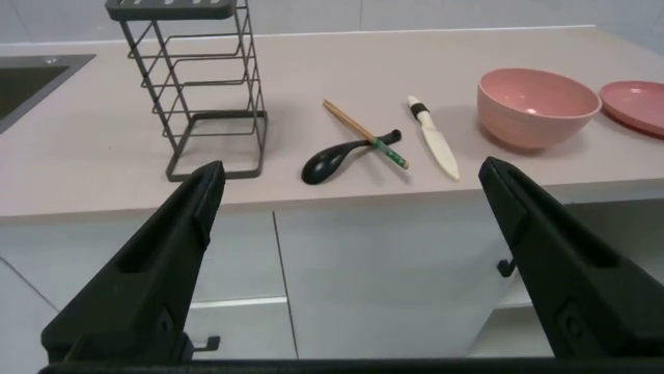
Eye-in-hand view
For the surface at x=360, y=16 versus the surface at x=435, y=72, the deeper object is the surface at x=360, y=16.
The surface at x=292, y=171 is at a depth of 0.438 m.
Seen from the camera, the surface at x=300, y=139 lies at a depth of 0.494 m.
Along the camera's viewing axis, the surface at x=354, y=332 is 0.673 m out.
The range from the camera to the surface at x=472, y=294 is 0.604 m.
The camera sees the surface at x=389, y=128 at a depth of 0.514 m.
